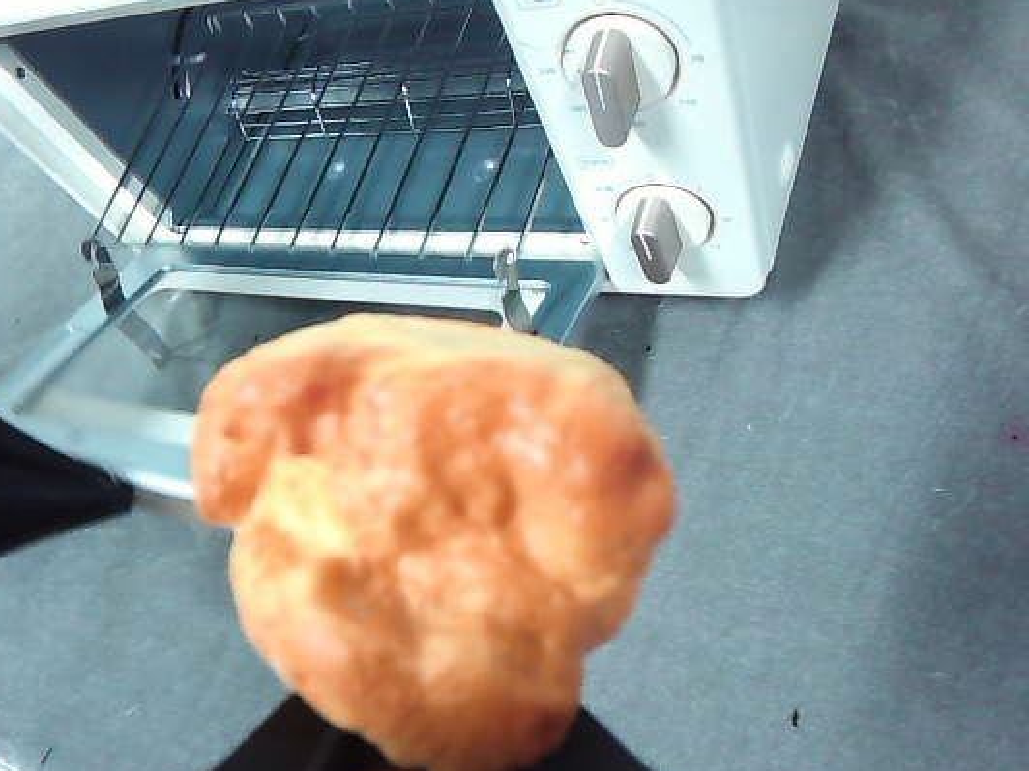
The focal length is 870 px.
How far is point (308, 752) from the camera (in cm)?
8.7
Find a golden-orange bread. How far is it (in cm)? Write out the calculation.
Position in the image: (445, 497)
Edge pixels: (198, 424), (624, 618)
Size in the image = √((624 − 198)² + (618 − 424)²) = 468 px
Actual size ≈ 4.8 cm
Distance from the camera = focal length × actual size / size in the image = 870 × 4.8 / 468 = 8.9 cm
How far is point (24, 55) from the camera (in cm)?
42.4
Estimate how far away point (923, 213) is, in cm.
37.2
